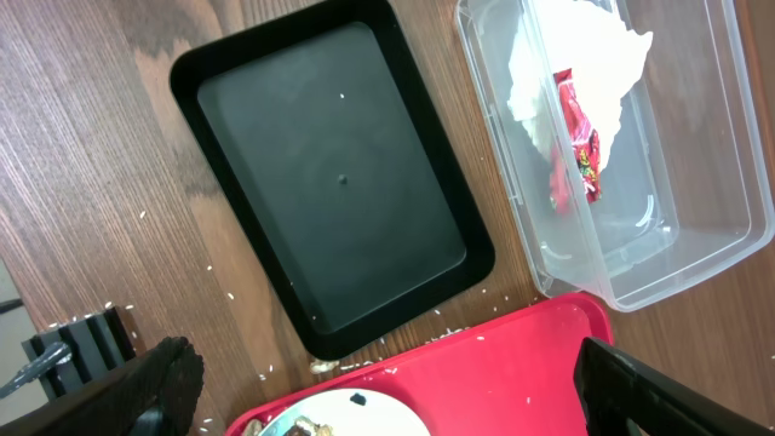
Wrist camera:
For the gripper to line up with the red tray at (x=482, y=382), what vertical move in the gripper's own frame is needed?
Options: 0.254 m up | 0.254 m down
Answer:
0.254 m down
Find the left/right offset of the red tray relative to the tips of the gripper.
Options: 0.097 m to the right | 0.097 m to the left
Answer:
0.097 m to the right
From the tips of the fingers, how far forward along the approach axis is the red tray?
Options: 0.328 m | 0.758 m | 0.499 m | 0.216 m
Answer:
0.216 m
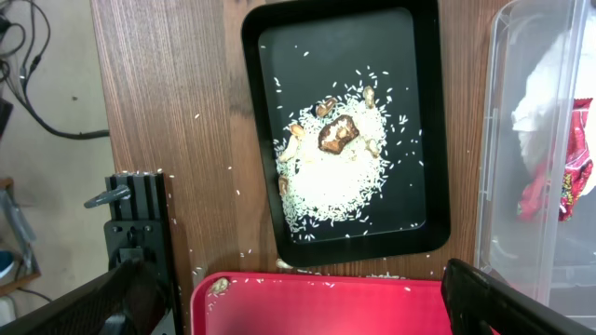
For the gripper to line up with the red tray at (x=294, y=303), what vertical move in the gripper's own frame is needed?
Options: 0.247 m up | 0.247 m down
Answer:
0.247 m down
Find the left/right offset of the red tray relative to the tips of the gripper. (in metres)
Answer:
0.004 m to the left
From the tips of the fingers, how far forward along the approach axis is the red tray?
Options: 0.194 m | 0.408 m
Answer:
0.194 m
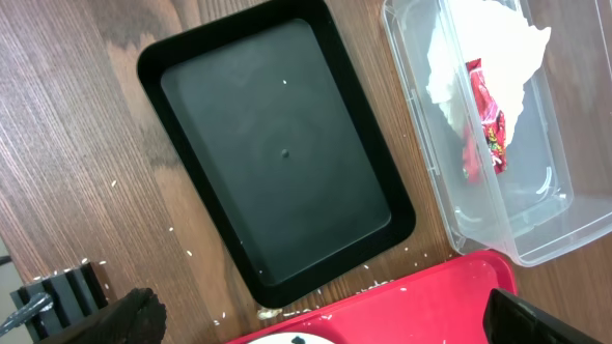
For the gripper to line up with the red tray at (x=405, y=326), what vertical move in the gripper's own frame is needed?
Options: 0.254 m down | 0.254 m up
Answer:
0.254 m down
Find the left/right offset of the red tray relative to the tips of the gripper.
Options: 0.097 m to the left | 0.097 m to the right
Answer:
0.097 m to the right
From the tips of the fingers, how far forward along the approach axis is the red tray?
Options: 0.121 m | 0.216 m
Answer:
0.216 m
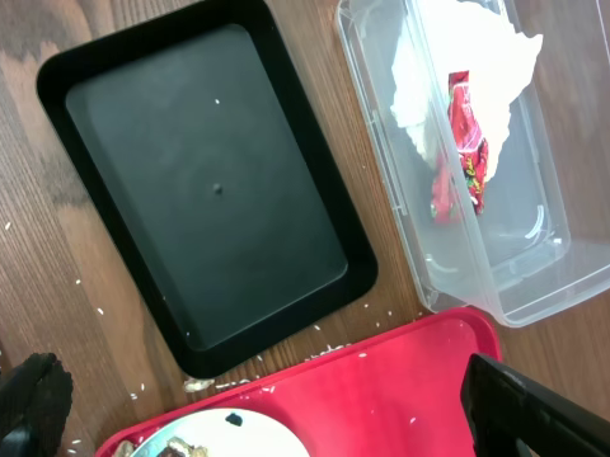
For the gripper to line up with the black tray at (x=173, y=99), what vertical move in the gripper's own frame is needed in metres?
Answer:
0.018 m up
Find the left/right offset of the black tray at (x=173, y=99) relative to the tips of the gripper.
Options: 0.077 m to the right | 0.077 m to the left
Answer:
0.077 m to the left
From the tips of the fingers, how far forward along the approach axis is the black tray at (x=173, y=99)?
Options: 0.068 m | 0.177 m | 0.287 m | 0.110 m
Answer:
0.287 m
